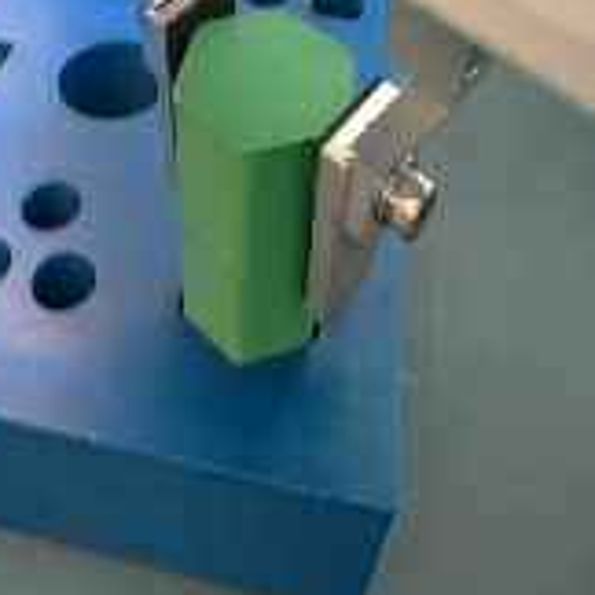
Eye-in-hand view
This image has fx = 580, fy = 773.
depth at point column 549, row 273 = 26.0 centimeters
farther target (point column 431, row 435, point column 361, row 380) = point column 431, row 435
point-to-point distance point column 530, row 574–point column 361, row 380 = 8.0 centimeters
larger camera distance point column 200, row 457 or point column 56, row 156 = point column 56, row 156
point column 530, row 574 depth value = 18.4 centimeters
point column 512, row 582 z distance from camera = 18.1 centimeters
